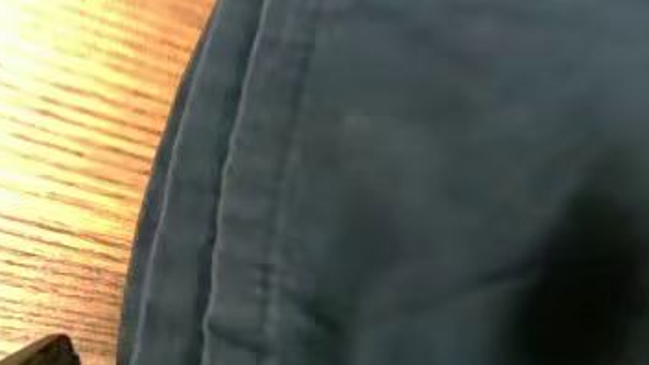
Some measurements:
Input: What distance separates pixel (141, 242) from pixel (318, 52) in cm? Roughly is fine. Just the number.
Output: 5
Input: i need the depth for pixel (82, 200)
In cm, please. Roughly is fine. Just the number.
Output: 12
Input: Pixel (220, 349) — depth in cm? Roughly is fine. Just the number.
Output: 13
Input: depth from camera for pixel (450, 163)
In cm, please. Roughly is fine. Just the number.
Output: 13
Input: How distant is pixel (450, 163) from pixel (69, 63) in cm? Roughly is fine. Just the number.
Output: 8
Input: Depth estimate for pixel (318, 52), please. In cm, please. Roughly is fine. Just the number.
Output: 12
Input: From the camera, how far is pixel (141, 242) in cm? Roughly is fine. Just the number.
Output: 13
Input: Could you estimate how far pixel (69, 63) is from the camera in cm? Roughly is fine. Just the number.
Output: 12
